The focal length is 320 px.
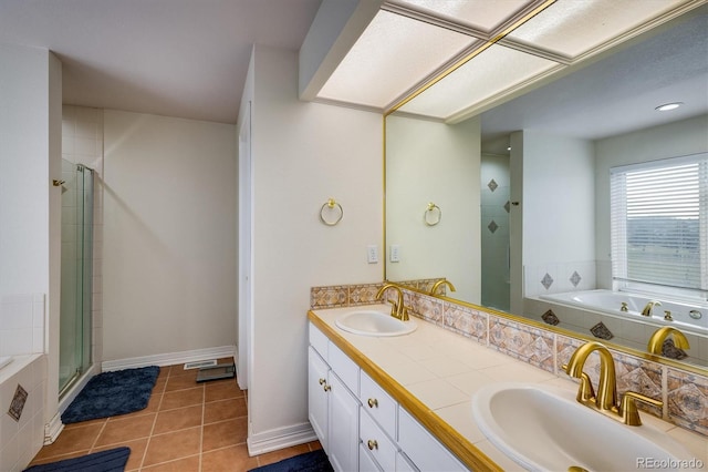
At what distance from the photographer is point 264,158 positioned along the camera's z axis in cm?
189

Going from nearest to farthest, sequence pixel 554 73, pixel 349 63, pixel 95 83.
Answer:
pixel 554 73, pixel 349 63, pixel 95 83

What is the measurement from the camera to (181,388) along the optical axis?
8.93 ft

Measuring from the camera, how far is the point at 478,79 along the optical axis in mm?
1548

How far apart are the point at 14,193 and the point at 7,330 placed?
2.72 ft

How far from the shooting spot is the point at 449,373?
112 centimetres

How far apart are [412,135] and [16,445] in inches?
111

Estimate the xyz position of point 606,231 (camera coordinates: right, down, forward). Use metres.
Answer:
(0.79, -0.02, 1.01)

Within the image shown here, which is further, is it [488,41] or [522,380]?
[488,41]

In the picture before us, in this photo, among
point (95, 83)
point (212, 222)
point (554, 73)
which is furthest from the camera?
point (212, 222)

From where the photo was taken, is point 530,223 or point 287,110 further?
point 287,110

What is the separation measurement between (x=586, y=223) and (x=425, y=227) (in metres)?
0.92

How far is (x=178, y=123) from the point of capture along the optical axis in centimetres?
322

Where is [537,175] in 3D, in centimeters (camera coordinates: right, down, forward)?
(71, -23, 124)

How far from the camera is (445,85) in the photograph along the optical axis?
170 cm

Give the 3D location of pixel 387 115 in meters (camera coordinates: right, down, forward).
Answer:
(0.23, -0.81, 2.19)

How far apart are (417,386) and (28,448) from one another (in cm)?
233

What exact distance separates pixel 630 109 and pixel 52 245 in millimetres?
2989

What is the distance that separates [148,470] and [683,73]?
2786mm

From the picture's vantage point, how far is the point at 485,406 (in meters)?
0.89

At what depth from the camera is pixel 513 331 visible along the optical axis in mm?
1252

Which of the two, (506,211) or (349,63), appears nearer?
(506,211)

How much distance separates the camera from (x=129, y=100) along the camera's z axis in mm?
2768
